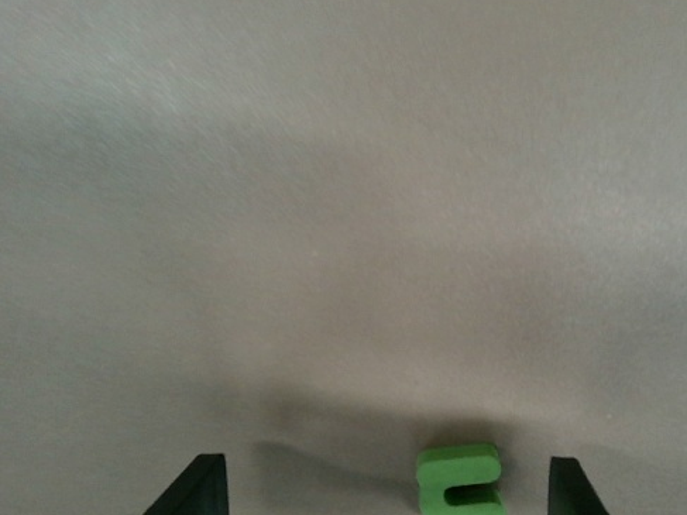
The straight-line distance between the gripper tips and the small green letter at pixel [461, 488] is 2.2 centimetres.
